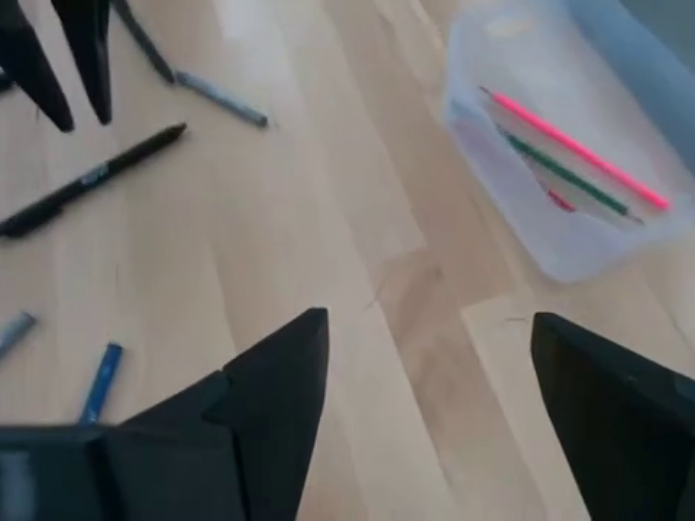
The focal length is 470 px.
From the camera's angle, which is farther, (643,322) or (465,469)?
(643,322)

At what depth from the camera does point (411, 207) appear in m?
0.335

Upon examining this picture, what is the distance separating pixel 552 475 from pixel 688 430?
234mm

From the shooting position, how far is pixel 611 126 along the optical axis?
0.384 metres

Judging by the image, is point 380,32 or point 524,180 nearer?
point 524,180

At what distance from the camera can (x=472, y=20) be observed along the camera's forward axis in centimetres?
43.6

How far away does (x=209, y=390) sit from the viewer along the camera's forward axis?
2.76 inches

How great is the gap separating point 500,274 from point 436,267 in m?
0.044

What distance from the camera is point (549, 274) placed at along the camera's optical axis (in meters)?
0.314

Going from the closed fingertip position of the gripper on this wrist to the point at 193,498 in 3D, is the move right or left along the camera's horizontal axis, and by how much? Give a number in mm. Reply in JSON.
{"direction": "left", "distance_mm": 35}

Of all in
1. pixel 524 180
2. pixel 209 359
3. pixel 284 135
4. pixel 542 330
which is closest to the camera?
pixel 542 330

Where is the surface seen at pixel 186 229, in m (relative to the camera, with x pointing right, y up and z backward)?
(-0.106, 0.021, -0.318)

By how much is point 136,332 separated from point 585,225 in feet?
0.886

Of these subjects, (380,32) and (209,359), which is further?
(380,32)

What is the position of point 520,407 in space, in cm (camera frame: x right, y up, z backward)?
(10.4, -8.8, -27.2)

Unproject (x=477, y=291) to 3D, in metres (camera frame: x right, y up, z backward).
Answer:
(0.087, -0.021, -0.307)

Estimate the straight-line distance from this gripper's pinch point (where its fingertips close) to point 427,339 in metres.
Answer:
0.187

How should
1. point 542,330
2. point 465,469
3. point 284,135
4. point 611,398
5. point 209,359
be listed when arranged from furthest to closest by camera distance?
1. point 284,135
2. point 209,359
3. point 465,469
4. point 542,330
5. point 611,398

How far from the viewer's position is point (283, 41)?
1.340 ft

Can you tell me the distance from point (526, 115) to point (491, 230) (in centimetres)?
11.8

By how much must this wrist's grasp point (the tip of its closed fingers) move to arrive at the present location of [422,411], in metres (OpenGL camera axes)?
(0.025, -0.070, -0.161)

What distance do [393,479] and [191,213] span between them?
8.31 inches

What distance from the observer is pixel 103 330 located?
0.284 meters

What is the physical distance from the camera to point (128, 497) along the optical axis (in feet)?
0.130

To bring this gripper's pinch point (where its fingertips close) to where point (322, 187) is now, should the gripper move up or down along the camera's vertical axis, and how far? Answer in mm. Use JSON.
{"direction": "up", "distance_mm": 71}

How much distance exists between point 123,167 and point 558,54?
1.263ft

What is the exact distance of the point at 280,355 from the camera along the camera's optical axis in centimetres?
8.3
